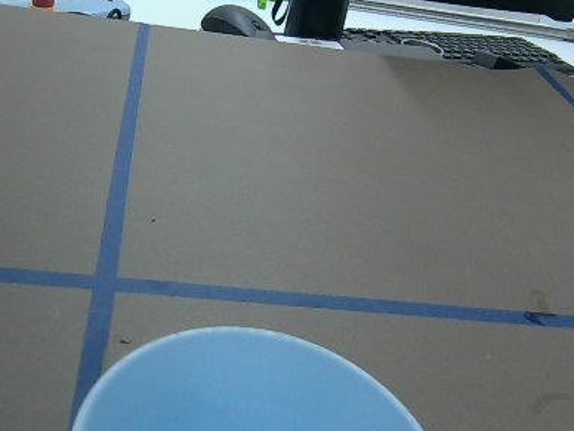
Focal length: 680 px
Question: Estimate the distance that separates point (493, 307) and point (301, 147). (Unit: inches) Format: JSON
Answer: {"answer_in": 7.0}

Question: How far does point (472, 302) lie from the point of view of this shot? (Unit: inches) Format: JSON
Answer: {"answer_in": 13.9}

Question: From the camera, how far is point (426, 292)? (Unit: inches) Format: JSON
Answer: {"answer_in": 13.9}

